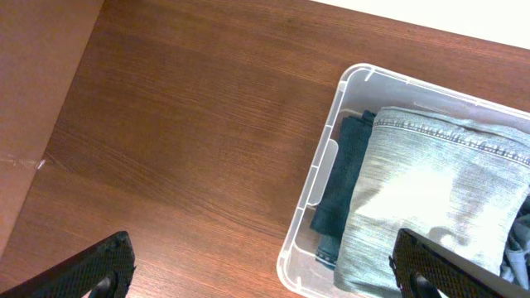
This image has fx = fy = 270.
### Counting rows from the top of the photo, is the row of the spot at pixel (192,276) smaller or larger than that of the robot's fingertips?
larger

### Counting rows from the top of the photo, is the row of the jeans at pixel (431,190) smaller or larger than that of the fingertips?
smaller

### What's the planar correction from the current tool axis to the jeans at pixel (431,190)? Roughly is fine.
right: 20 cm and down: 12 cm

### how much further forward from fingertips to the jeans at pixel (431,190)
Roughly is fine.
roughly 20 cm

